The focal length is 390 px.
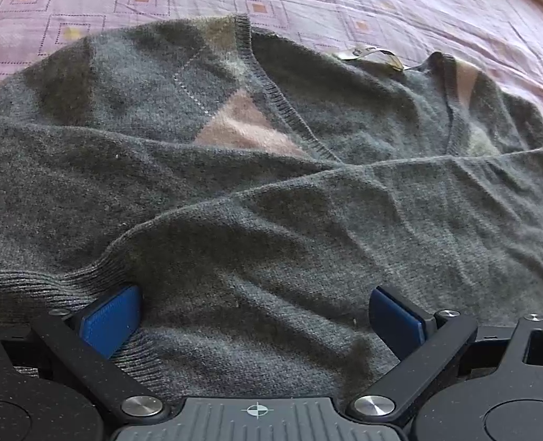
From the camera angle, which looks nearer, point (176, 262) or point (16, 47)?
point (176, 262)

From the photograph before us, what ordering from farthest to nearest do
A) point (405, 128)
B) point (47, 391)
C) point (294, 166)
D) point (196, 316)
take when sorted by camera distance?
1. point (405, 128)
2. point (294, 166)
3. point (196, 316)
4. point (47, 391)

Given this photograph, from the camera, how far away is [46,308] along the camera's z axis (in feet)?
0.366

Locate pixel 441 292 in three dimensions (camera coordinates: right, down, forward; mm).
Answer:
(84, 36, 179)

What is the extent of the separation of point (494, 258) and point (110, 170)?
0.207 metres

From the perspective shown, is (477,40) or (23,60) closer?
(23,60)

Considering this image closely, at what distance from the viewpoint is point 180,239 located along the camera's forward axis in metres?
0.144

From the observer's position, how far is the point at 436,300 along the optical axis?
0.176 m

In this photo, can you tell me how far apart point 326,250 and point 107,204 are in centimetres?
9.1

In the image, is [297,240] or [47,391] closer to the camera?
[47,391]

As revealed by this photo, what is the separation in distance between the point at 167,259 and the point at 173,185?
1.33 inches

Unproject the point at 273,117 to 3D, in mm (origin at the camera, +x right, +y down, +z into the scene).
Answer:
(1, -53, 198)

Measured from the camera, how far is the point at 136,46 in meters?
0.187

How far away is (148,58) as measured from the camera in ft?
0.617

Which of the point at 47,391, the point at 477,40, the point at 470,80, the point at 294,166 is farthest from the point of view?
the point at 477,40

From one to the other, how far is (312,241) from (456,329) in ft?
0.270

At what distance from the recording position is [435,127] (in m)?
0.240

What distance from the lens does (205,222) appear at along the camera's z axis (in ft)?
0.485

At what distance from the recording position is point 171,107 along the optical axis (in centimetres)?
18.2

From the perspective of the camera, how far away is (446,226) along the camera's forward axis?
201 millimetres

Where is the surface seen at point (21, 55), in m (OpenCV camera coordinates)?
(-0.136, -0.089, 0.170)

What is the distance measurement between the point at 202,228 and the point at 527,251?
0.203 metres

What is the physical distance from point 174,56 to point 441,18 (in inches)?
11.19
